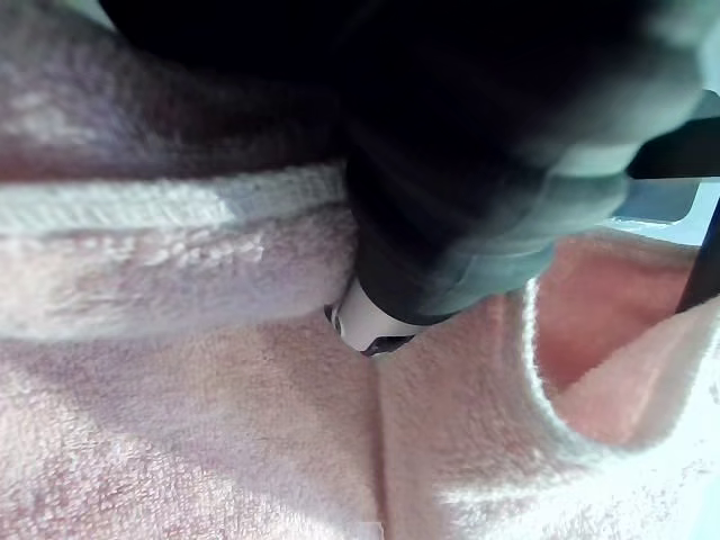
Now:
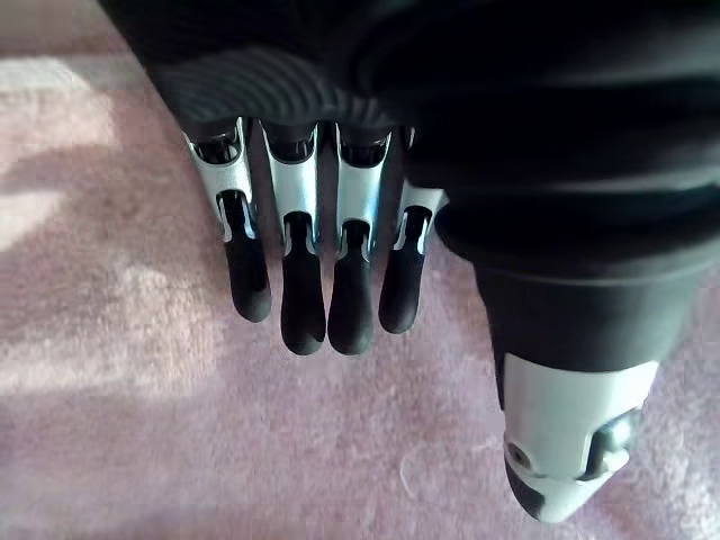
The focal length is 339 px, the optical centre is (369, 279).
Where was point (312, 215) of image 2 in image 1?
moved
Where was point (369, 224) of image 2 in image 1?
moved
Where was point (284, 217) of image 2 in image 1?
moved
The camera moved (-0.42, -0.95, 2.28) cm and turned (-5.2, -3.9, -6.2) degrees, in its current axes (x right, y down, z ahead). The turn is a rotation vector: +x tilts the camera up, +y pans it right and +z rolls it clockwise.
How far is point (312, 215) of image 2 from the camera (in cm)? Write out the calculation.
In image 1: it moved, so can't triangulate
Depth: about 12.4 cm
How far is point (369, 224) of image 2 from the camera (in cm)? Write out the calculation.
In image 1: it moved, so can't triangulate
Depth: about 12.3 cm
